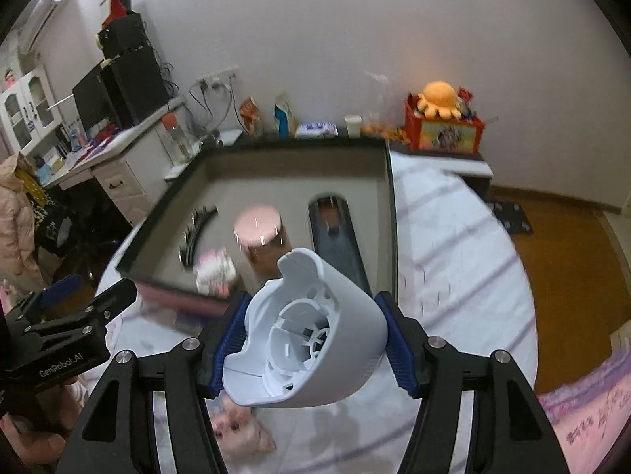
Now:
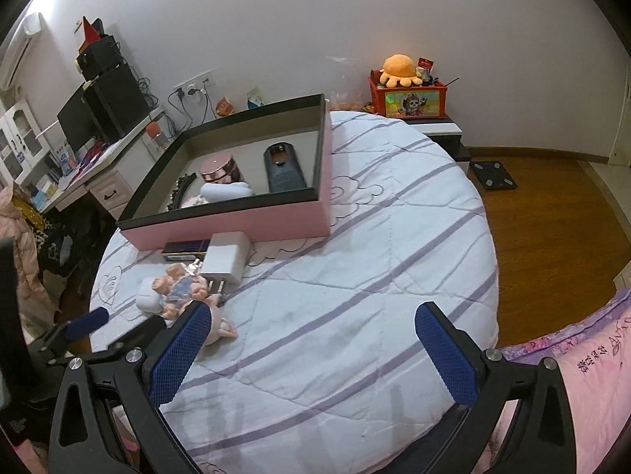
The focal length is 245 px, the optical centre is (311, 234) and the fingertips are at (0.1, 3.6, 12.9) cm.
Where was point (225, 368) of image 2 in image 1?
out of view
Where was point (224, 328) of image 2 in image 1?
[263, 444]
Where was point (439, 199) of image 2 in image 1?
[504, 306]
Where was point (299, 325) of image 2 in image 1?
[343, 448]
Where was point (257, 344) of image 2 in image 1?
[296, 461]
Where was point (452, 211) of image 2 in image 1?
[515, 322]
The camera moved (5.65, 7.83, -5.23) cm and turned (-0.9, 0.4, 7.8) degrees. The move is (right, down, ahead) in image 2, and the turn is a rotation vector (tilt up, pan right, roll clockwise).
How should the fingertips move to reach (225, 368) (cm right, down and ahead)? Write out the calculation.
In image 1: out of view, so can't triangulate
Depth ≈ 16.9 cm
Right of the camera ≈ -7.0 cm
Down from the camera ≈ 10.9 cm
Offset = (right, down, depth) − fingertips = (-7.0, 10.9, 16.9) − (0.1, 3.6, 12.9) = (-7.1, 7.3, 4.0) cm
Between the fingers? no
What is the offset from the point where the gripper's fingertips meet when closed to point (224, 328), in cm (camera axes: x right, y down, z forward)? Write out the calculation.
In image 1: (263, 444)
Lens distortion: too large to triangulate
Depth ≈ 18.2 cm
Right of the camera ≈ -7.2 cm
Down from the camera ≈ 7.7 cm
Offset = (right, down, depth) − fingertips = (-7.2, 7.7, 18.2) − (0.1, 3.6, 12.9) = (-7.3, 4.1, 5.3) cm
Between the fingers? no
